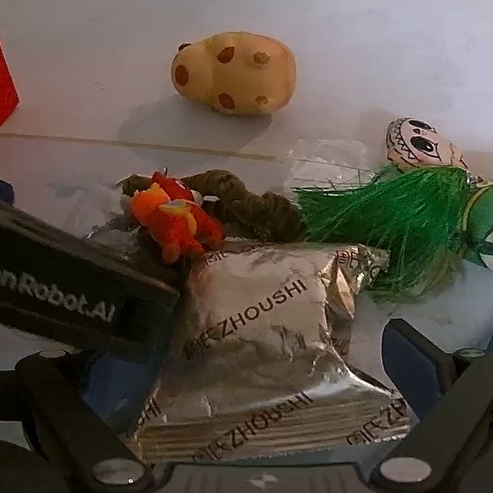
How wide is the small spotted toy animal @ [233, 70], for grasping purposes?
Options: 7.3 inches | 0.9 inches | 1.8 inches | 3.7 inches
1.8 inches
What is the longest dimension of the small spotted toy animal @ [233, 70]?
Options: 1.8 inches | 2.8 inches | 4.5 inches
2.8 inches
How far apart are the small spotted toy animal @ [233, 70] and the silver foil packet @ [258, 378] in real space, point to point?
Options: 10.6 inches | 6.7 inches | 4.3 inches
6.7 inches
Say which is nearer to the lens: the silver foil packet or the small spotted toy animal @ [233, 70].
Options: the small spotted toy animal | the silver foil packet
the silver foil packet
